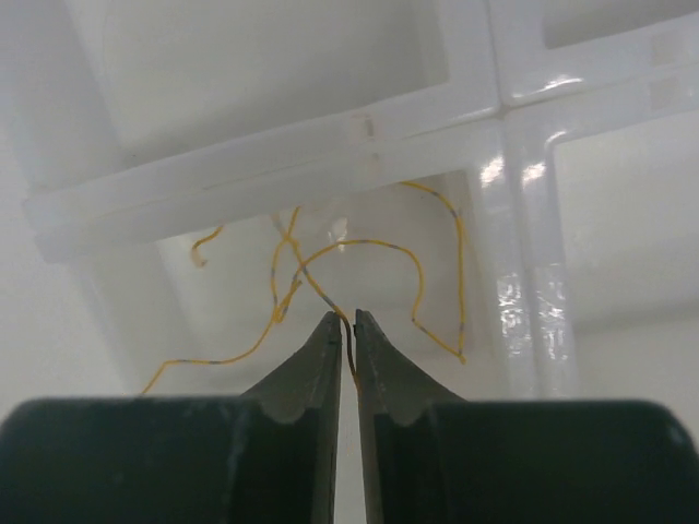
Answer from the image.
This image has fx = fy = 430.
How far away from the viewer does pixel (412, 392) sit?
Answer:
About 0.079 m.
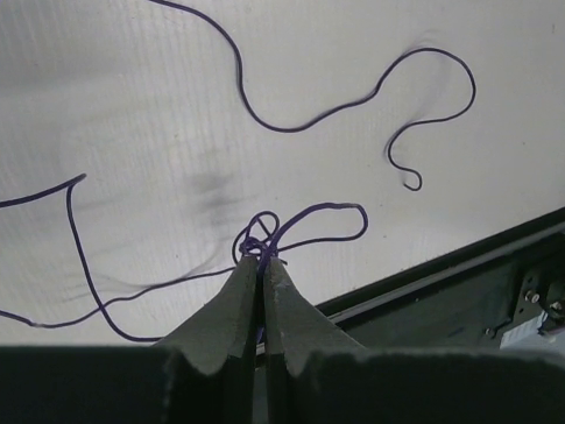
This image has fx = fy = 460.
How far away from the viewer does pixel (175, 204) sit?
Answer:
About 0.253 m.
